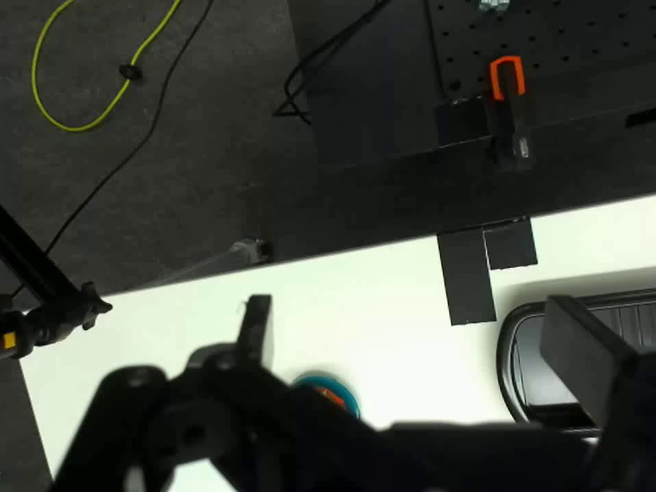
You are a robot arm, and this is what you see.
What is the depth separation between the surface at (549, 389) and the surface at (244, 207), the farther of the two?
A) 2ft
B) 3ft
B) 3ft

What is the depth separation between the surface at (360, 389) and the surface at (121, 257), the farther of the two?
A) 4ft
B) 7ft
A) 4ft

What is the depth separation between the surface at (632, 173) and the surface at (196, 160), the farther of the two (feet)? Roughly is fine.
1ft.

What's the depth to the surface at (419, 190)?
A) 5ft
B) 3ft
A) 5ft

